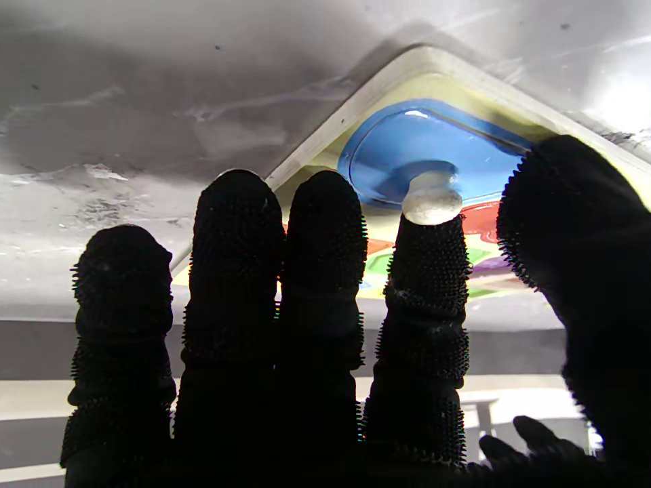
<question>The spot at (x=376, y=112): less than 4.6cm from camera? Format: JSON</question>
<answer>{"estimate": false}</answer>
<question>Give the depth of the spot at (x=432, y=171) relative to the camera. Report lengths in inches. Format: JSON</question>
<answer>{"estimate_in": 3.6}</answer>
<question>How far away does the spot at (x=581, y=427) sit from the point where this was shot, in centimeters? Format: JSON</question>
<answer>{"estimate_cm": 96.6}</answer>
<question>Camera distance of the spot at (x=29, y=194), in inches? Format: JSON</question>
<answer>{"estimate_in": 3.9}</answer>
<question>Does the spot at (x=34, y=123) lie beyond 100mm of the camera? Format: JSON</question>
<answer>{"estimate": false}</answer>
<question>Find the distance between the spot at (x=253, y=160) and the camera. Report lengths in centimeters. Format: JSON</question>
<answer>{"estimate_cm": 9.0}</answer>
